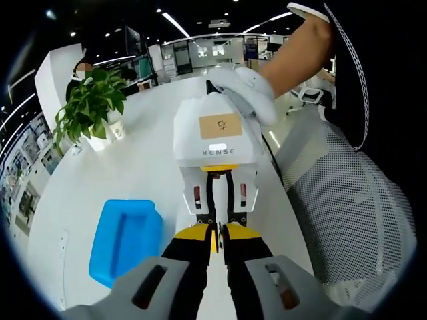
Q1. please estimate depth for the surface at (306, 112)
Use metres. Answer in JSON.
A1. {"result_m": 0.219}

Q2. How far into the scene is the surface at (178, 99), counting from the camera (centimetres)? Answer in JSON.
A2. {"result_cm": 77.5}

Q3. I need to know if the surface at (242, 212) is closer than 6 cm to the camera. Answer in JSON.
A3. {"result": false}

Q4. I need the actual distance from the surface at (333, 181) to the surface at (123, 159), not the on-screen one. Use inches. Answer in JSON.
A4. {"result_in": 21.5}

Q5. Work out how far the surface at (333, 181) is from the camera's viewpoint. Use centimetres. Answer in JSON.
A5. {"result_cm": 17.7}

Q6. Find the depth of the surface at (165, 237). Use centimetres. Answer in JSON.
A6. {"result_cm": 21.0}

